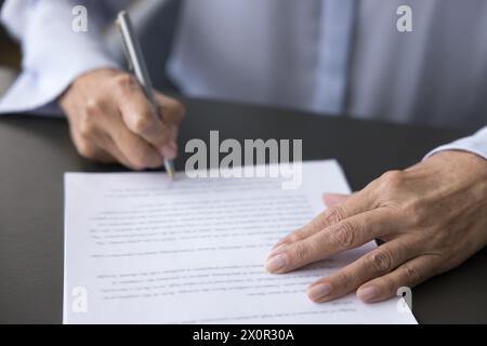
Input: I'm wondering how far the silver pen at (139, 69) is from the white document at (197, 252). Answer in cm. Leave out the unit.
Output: 15.5
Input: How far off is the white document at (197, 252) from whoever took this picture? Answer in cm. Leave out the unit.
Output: 62.3
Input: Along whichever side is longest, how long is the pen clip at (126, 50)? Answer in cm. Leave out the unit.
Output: 3.9
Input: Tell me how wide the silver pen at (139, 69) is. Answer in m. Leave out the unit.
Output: 0.009
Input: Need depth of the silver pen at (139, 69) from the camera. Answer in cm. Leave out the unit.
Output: 70.7
